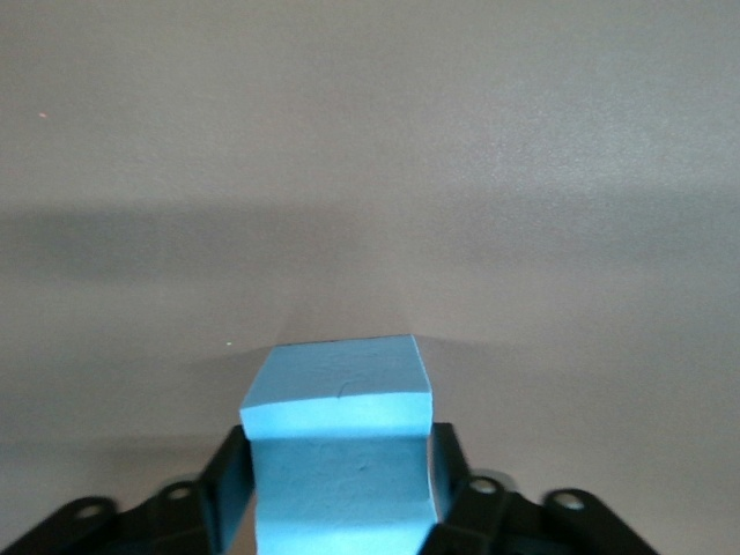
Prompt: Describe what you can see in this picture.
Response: A light blue block, which looks like foam, sits between two black gripper fingers at the bottom of the view. Behind it is a plain grey surface with soft shadows and a few tiny specks. Nothing else is on the surface.

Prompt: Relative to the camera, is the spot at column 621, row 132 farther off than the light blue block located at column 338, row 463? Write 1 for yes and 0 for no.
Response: 1

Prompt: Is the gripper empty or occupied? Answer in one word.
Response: Occupied

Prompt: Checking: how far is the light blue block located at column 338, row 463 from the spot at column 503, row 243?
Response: Approx. 108 millimetres.

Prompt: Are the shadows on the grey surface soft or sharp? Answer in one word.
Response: Soft

